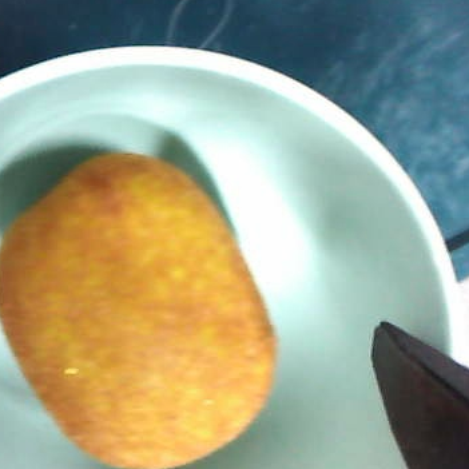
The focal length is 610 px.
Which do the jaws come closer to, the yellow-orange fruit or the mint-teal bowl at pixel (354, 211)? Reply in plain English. Comparing the yellow-orange fruit with the mint-teal bowl, the fingertips are nearer to the yellow-orange fruit.
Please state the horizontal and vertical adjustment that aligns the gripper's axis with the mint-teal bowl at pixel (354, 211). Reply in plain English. The alignment correction needed for the mint-teal bowl at pixel (354, 211) in the gripper's own frame is 41 mm to the right and 21 mm up.
